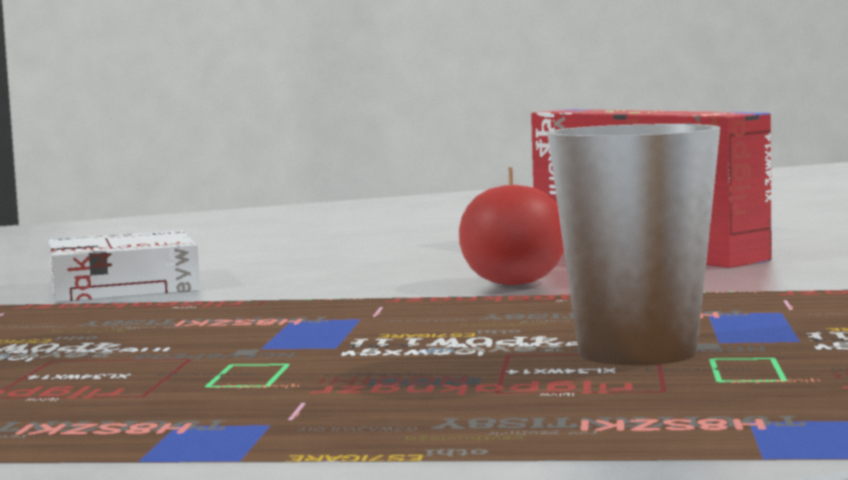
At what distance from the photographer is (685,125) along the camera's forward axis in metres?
0.65

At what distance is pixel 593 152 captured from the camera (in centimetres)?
60.5

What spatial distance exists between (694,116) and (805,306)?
17.6 centimetres

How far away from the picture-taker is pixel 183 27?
3.01 m

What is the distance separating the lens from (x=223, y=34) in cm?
303.7

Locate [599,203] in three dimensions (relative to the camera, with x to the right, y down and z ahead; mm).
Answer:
(72, -15, 609)

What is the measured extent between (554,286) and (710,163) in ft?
0.74

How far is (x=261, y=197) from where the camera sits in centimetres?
309.9

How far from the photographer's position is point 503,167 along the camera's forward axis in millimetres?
3253

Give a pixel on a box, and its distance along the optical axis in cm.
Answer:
[123,265], 84.6 cm

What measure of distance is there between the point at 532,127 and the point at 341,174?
216.8 cm

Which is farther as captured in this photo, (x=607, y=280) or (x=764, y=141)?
(x=764, y=141)

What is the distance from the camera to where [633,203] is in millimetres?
604

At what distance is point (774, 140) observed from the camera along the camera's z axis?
3.45 metres

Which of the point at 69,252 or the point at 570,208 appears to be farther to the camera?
the point at 69,252

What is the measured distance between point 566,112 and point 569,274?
0.35 metres

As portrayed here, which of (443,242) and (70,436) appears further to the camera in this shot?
(443,242)

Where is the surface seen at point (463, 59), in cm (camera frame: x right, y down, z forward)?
(8.5, -38.8, 319.7)
